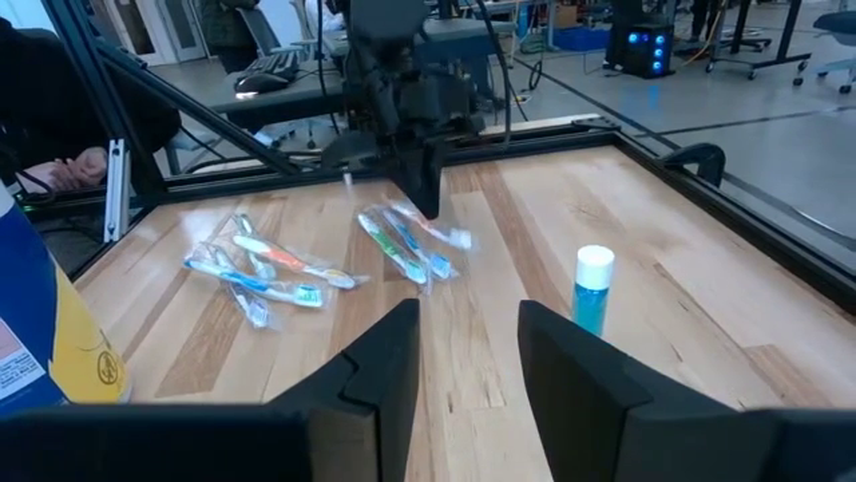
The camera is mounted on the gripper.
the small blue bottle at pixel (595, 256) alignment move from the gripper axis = right 3.7 inches, down 1.9 inches
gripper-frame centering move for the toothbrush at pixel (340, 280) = left 3.9 inches, down 5.3 inches
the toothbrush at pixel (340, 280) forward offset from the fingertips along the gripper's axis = 11.8 inches
